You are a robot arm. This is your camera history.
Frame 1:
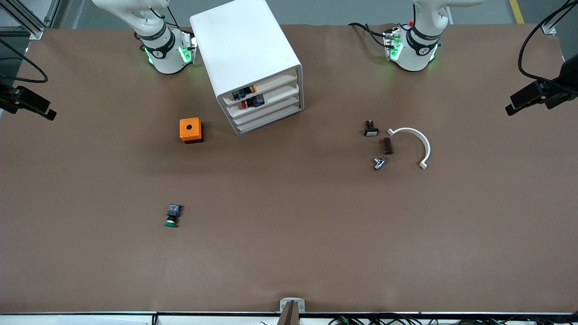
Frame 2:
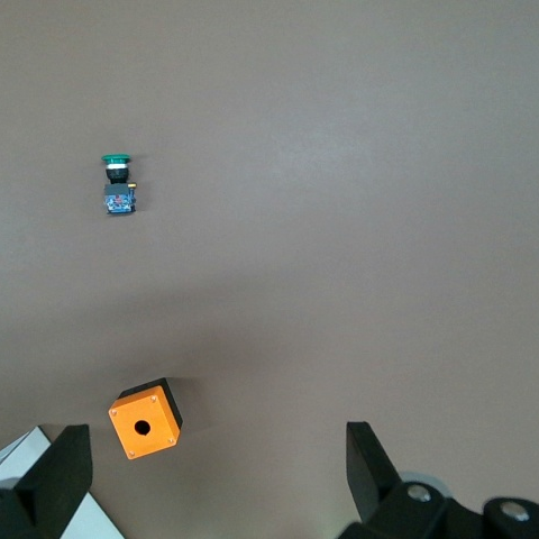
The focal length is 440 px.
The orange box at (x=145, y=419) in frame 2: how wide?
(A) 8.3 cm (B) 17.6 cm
A
